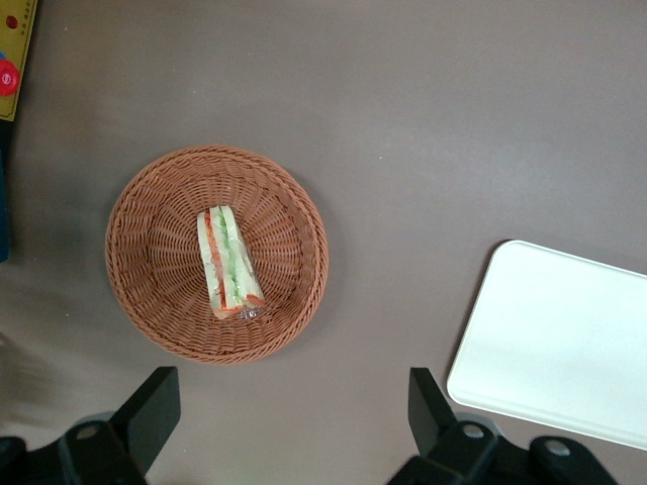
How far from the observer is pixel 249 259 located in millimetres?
537

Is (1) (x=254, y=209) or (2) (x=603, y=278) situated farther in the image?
(2) (x=603, y=278)

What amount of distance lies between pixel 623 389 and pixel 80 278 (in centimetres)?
84.4

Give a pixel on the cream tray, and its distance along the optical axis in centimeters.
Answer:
(566,345), 59.3 centimeters

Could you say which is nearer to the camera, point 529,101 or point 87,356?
point 529,101

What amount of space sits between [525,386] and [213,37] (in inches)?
26.73

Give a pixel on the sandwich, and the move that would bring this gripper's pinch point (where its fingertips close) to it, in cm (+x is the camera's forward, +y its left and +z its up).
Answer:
(229, 265), offset (31.2, 10.5, 3.1)

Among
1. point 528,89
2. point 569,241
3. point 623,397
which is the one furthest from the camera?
point 623,397

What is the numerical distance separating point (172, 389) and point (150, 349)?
1.667 ft

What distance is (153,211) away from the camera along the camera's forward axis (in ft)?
1.770

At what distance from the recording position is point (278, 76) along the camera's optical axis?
52.4cm

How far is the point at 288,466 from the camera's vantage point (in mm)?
631

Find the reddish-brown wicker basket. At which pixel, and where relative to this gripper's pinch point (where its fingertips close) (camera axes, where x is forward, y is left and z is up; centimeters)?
(294, 202), offset (34.0, 2.8, 11.0)

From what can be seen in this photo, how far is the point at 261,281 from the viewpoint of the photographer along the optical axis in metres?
0.555

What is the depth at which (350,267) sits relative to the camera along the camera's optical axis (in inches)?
22.53

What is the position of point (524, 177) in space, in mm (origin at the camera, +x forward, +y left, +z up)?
(550, -279, 99)

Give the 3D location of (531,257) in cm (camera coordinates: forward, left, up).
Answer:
(56.9, -29.9, -1.4)

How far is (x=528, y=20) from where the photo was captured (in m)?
0.514

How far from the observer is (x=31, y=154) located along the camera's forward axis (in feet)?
1.772

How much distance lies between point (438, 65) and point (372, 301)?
0.340 metres
